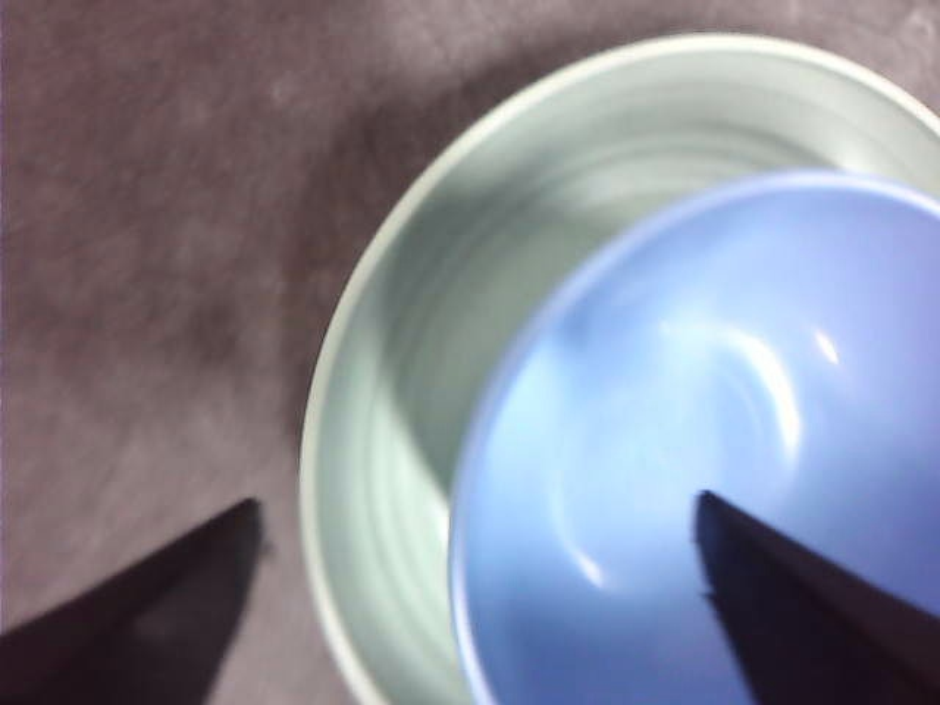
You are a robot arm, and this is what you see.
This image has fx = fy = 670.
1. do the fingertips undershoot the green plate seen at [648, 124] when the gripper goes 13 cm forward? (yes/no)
no
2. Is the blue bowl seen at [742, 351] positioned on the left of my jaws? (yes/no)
no
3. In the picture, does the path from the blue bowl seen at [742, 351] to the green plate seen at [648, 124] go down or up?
up
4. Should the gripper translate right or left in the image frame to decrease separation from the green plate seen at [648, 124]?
right
